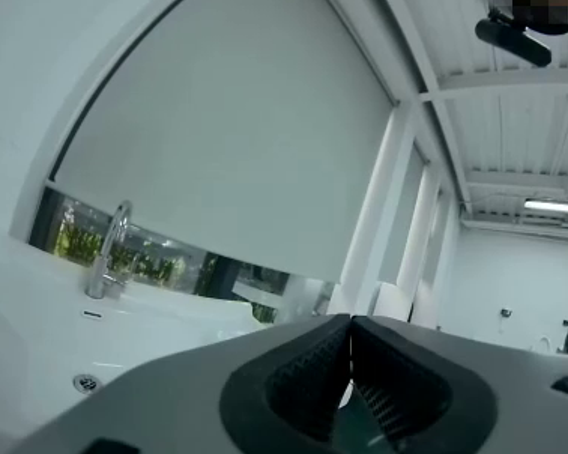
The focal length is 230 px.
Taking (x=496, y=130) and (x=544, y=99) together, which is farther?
(x=496, y=130)

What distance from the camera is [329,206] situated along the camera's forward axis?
133.6 cm

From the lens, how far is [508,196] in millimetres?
2370

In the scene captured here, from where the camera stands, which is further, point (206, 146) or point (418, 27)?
point (418, 27)

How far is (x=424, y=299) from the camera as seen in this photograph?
100.89 inches

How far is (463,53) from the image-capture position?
44.14 inches

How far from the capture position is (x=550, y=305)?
2002 mm

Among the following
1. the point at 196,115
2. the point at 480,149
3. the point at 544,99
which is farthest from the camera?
the point at 480,149

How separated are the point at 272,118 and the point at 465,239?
13.315 ft

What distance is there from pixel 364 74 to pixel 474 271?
3.725 m

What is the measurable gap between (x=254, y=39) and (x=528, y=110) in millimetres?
2423

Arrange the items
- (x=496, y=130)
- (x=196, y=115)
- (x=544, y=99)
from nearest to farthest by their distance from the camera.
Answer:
(x=196, y=115), (x=544, y=99), (x=496, y=130)

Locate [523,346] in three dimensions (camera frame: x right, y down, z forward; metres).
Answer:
(3.614, 2.111, 2.166)

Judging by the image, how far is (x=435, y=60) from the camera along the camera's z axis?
4.372 feet

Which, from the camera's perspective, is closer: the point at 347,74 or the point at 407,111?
the point at 347,74

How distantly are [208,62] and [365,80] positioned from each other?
1119 millimetres

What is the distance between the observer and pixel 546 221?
2194mm

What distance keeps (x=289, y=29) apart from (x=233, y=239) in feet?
3.461

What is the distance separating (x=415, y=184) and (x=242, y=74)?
2034 mm

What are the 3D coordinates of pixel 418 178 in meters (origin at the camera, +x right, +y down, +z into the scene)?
(1.447, -0.528, 2.148)

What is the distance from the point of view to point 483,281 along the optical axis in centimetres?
289.2

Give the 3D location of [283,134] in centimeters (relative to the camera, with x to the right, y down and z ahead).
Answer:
(-1.7, -43.8, 104.9)

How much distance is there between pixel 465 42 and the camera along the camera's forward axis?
1.037 m
